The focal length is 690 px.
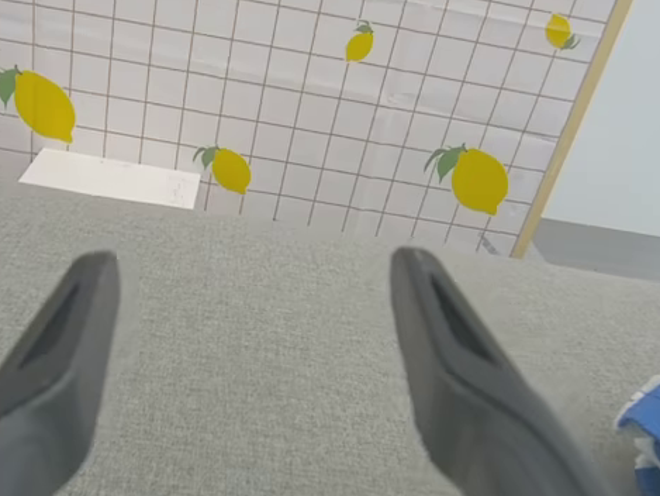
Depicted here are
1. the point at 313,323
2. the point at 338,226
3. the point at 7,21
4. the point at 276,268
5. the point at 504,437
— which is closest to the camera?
the point at 504,437

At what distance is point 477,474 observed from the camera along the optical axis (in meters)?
0.082

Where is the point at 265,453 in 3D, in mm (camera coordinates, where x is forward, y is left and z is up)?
(261, 25, -77)

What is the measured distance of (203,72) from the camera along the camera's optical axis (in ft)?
2.797

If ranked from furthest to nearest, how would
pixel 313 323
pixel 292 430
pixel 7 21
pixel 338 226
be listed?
1. pixel 338 226
2. pixel 7 21
3. pixel 313 323
4. pixel 292 430

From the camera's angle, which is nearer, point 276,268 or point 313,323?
point 313,323

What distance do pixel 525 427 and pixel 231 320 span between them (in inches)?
10.00

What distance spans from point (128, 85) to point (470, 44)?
42.8 cm

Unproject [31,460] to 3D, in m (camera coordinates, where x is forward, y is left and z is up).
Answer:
(0.076, 0.035, -0.025)

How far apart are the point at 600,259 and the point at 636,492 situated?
102.4 centimetres

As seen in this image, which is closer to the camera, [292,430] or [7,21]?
[292,430]

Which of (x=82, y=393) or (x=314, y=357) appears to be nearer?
(x=82, y=393)

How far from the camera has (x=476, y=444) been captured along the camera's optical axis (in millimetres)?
83

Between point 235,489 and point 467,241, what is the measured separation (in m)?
0.800

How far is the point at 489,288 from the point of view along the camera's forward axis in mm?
416

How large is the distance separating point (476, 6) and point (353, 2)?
0.145 meters

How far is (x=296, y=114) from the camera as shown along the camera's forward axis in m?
0.894

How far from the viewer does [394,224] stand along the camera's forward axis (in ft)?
3.241

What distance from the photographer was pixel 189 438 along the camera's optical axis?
25.7cm

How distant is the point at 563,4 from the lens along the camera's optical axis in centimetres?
85.1

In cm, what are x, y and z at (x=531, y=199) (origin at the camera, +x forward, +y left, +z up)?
(98.3, -26.6, 6.8)

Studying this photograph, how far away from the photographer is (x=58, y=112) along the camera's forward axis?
86.1 centimetres

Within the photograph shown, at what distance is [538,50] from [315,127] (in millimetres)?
285
